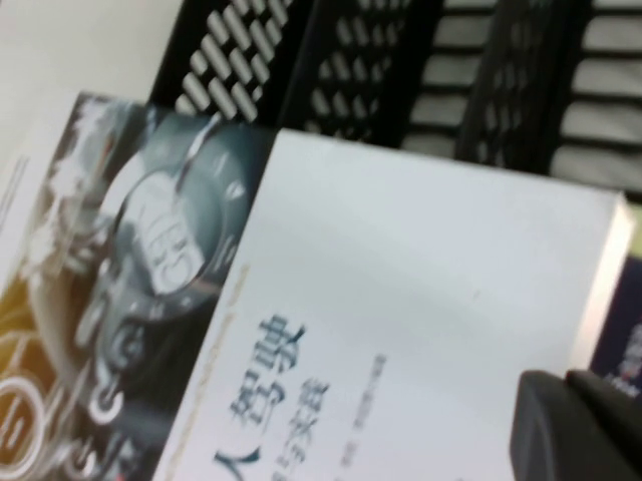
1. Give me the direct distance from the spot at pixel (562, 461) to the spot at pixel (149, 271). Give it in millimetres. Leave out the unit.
150
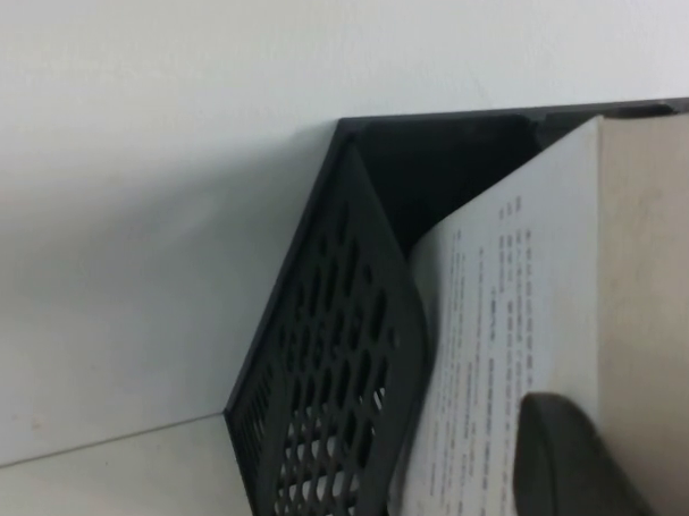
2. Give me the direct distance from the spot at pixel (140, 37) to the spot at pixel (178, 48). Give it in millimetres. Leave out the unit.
11
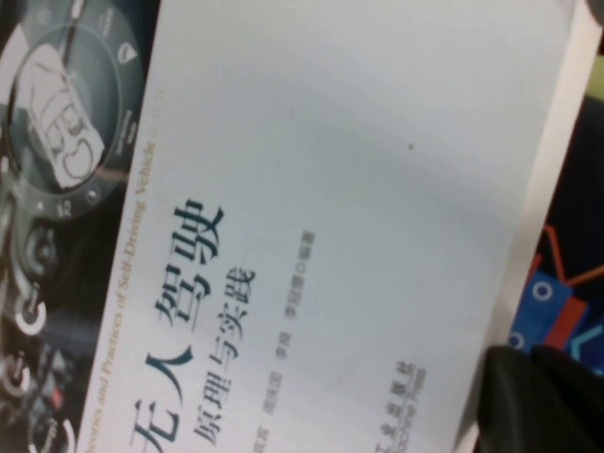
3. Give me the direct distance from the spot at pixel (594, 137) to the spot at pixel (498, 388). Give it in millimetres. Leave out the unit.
66
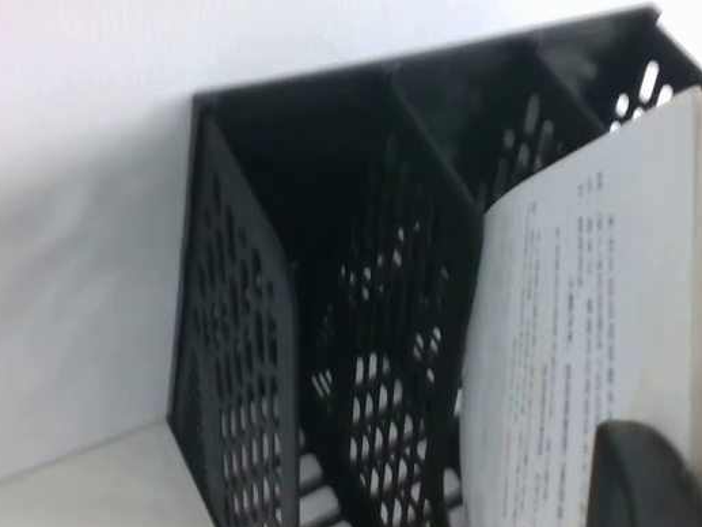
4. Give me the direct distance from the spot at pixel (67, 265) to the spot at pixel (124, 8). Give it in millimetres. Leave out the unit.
133
